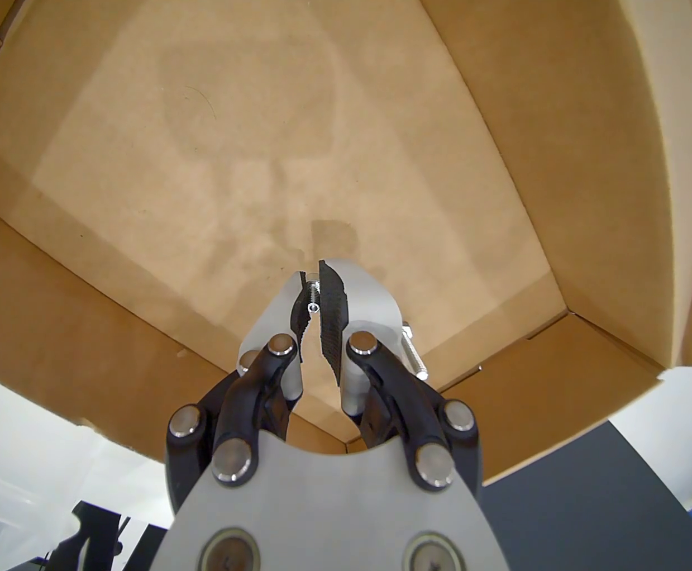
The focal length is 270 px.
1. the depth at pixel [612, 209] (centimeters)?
Roughly 9.8 centimeters.
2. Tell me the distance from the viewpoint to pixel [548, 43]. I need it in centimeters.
I'd say 7.3 centimeters.
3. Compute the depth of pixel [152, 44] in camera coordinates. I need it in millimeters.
That's 91 millimeters.
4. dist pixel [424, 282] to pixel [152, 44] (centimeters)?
Best guess: 16.6 centimeters.
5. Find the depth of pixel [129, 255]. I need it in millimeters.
Looks like 130 millimeters.
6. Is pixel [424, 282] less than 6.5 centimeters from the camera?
no
